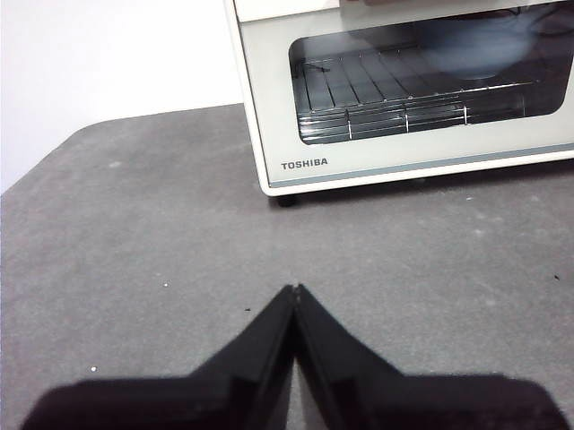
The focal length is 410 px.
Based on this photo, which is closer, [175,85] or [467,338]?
[467,338]

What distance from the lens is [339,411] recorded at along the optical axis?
0.214 ft

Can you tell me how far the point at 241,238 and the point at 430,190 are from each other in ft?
0.610

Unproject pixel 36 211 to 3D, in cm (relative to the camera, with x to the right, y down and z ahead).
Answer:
(-29.2, -0.4, 46.5)

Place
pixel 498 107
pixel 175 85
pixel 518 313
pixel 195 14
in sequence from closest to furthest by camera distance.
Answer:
pixel 518 313
pixel 498 107
pixel 195 14
pixel 175 85

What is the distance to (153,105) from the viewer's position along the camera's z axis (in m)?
0.717

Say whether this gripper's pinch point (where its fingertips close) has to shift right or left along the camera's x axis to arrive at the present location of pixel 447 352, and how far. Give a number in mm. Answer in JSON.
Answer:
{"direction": "right", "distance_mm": 90}

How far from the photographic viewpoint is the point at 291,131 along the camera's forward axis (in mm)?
344

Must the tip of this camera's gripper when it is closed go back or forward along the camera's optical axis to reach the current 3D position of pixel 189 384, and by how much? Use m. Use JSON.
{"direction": "back", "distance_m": 0.067}

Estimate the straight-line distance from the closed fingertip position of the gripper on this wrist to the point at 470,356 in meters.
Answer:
0.163

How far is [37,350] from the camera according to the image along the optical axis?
0.940 ft

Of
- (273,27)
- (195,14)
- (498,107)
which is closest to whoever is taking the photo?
(273,27)

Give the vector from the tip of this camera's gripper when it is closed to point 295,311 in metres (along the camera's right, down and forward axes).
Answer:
(-0.001, -0.004, -0.014)

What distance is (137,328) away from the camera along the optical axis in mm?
292

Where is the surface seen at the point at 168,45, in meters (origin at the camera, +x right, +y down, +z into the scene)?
(-0.204, -0.278, 0.666)

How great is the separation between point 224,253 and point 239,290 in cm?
5.2

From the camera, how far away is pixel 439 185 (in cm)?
39.8

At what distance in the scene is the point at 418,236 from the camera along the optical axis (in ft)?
1.105

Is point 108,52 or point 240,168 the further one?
point 108,52

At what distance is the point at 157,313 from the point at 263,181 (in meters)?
0.143

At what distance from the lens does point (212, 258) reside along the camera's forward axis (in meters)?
0.348

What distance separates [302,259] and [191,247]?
0.106m

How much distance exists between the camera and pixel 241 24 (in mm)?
298

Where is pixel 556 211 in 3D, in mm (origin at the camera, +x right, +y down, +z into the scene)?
(219, -3, 341)

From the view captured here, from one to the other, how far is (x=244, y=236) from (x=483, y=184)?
9.16 inches

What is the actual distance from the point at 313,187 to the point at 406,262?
109 mm
